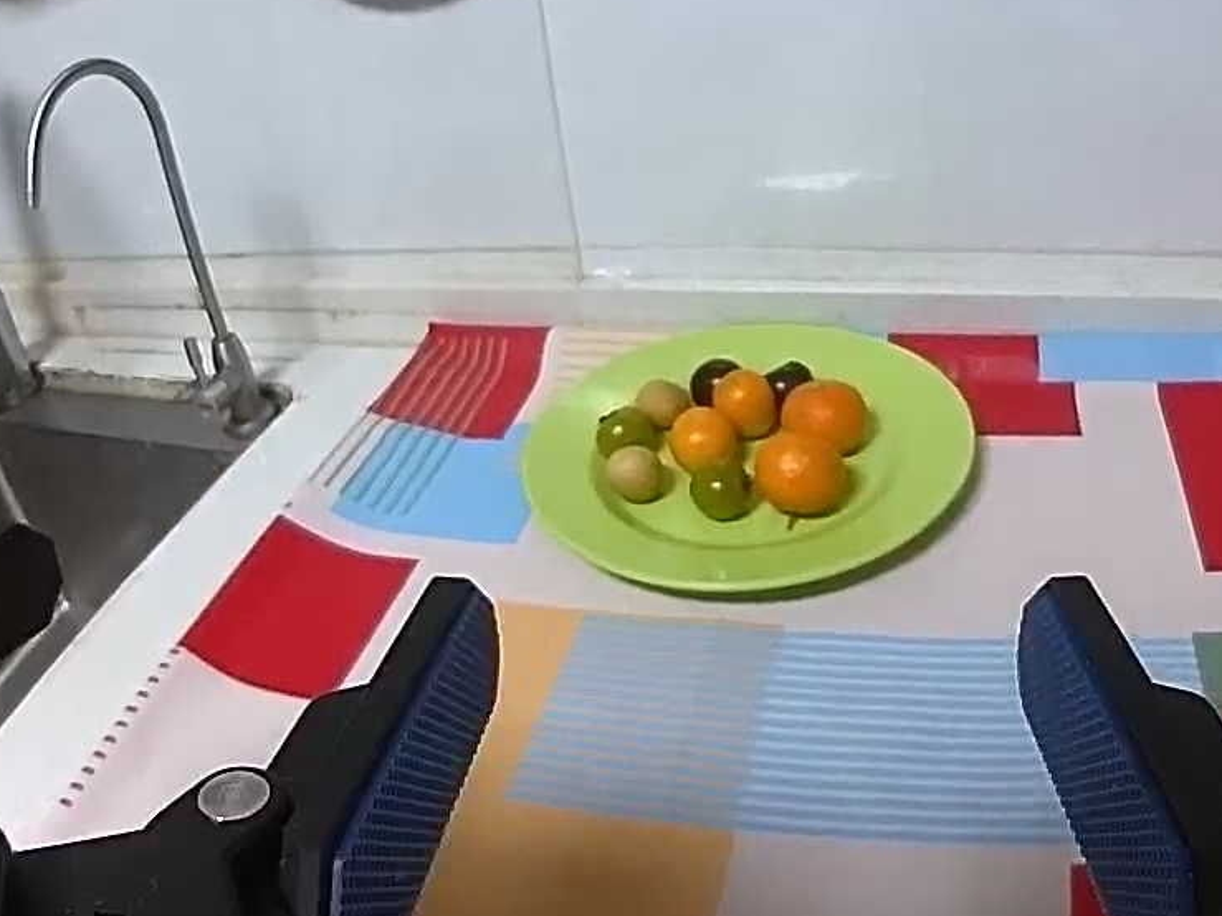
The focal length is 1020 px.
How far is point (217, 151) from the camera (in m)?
0.64
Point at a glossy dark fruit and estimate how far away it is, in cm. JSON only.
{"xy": [720, 491], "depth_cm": 45.7}
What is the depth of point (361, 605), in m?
0.43
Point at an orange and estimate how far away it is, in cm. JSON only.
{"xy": [821, 409], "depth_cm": 49.3}
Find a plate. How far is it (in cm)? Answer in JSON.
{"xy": [911, 468], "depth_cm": 47.3}
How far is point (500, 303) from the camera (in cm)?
63.1
